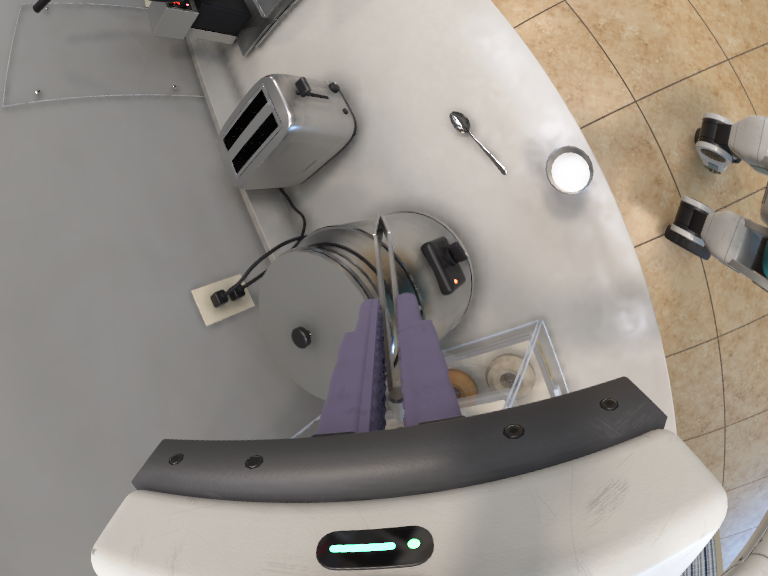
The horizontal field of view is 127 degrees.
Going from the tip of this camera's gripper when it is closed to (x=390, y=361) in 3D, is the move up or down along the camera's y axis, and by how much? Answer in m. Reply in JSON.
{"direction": "down", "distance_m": 0.021}

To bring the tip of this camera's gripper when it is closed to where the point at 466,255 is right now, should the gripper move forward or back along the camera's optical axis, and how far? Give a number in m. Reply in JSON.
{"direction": "forward", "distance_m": 0.272}

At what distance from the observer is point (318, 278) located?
0.403m

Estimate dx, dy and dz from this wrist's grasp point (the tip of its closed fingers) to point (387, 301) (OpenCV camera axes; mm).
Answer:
(0, 0, 203)

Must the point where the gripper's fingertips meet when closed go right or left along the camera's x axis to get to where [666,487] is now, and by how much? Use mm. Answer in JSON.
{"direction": "right", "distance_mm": 44}

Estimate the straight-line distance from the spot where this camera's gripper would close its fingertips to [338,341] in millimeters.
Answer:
218

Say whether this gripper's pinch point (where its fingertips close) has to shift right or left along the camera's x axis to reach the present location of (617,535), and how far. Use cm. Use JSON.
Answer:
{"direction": "right", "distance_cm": 3.1}

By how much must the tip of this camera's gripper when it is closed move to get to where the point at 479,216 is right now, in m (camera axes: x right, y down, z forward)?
(0.158, -0.138, 0.358)

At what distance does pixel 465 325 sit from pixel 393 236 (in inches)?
10.34

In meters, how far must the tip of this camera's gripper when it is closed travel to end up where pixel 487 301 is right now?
0.434

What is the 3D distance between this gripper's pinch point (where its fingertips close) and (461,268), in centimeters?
37.2

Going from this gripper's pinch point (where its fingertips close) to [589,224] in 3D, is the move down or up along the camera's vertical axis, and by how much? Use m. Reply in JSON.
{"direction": "up", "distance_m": 0.115}

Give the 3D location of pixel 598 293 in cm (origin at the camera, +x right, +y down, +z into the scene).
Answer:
(34.9, 0.9, 49.1)

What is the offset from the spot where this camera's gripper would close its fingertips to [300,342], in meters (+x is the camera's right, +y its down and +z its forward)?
(-0.108, 0.052, 0.213)

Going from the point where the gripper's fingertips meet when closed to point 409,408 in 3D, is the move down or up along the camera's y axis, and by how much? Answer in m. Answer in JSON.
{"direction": "down", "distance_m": 0.020}

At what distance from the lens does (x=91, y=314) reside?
0.409m

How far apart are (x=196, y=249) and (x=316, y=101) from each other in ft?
1.168

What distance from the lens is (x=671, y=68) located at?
0.824 meters

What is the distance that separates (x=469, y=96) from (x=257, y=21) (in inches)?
24.26

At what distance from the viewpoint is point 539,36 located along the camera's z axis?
1069 millimetres
